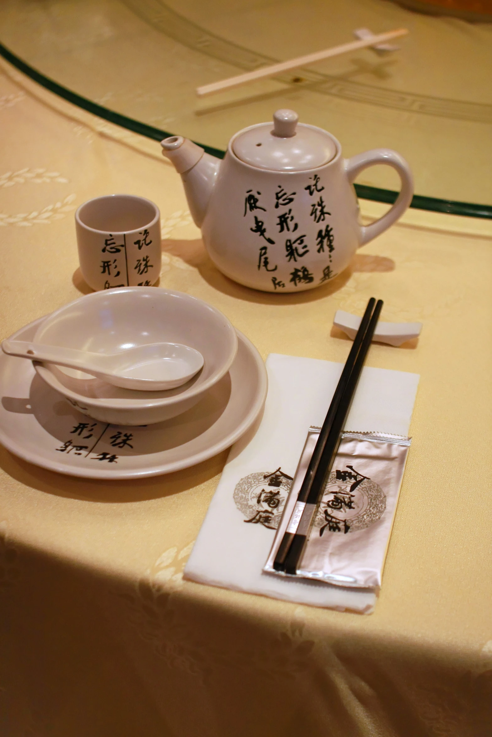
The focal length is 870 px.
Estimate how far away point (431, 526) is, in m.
0.524
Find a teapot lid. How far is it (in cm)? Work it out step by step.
Pixel: (285, 144)
Endpoints: (232, 143), (336, 146)
Size in the image = √((336 - 232)² + (146 - 143)²) = 104 px
Actual size ≈ 7.7 cm
Depth = focal length · actual size / size in the image = 870 · 7.7 / 104 = 64.4 cm
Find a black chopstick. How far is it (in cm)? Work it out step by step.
Pixel: (327, 446)
Endpoints: (282, 569), (380, 300)
Size in the image = √((380 - 282)² + (569 - 300)²) = 286 px
Actual size ≈ 17.7 cm
Depth = focal length · actual size / size in the image = 870 · 17.7 / 286 = 53.8 cm
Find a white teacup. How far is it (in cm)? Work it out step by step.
Pixel: (119, 241)
Endpoints: (112, 194), (125, 286)
Size in the image = √((125 - 112)² + (286 - 194)²) = 93 px
Actual size ≈ 7.0 cm
Depth = focal length · actual size / size in the image = 870 · 7.0 / 93 = 65.5 cm
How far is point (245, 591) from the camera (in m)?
0.481
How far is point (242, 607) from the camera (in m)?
0.479
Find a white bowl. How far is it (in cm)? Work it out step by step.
Pixel: (131, 331)
Endpoints: (35, 363), (237, 341)
Size in the image = √((237 - 35)² + (363 - 341)²) = 203 px
Actual size ≈ 13.4 cm
Depth = focal length · actual size / size in the image = 870 · 13.4 / 203 = 57.4 cm
